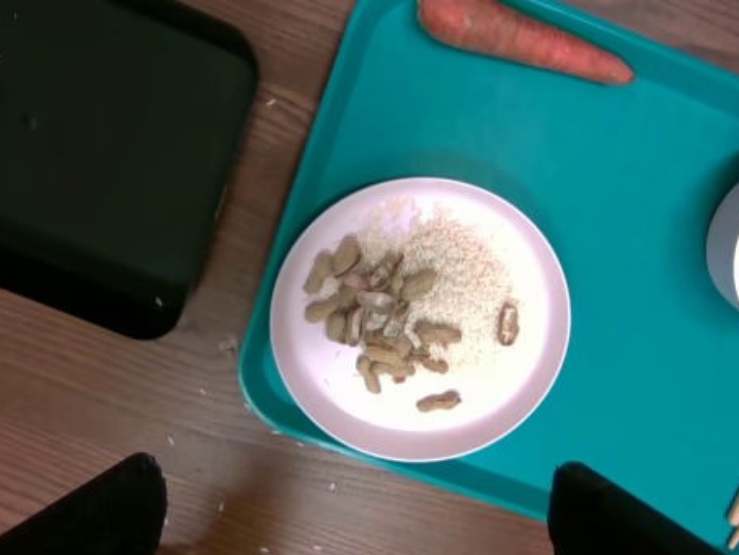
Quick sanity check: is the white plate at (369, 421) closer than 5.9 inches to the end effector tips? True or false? false
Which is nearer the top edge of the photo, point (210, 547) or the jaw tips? the jaw tips
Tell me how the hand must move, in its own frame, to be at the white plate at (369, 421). 0.3 inches to the right / 6.5 inches down / 8.6 inches forward
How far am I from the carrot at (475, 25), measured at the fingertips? 10.3 inches
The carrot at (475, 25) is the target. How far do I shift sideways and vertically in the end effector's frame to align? 2.4 inches to the right / 3.1 inches up
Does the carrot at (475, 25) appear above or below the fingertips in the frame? above
